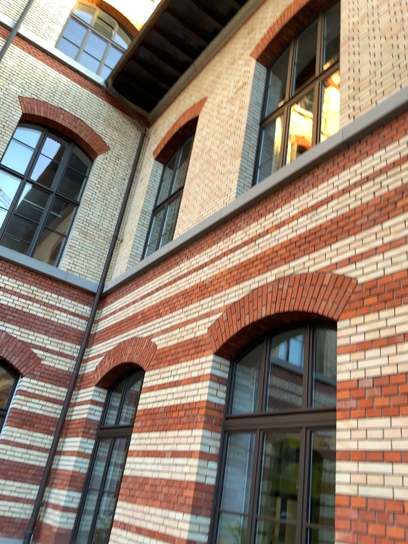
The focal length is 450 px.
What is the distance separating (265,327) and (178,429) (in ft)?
4.93

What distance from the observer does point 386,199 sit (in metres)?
3.78

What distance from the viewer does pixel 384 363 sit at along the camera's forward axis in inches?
126

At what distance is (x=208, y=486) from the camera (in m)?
4.43

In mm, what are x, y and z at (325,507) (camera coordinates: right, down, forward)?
(981, 1944, 3633)

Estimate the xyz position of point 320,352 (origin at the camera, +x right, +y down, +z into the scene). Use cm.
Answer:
(108, 79, 414)

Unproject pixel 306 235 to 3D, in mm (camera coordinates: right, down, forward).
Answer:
(1033, -307, 4539)

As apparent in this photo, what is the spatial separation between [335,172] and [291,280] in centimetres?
118

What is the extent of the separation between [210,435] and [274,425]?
81 cm

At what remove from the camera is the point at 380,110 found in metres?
4.20

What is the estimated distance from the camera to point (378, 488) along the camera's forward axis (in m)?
2.86

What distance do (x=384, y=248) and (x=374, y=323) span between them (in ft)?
2.06

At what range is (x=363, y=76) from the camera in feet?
15.0

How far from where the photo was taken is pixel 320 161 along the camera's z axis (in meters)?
4.81

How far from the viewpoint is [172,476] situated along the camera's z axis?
4.68 metres

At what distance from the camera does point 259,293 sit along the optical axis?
4797 millimetres
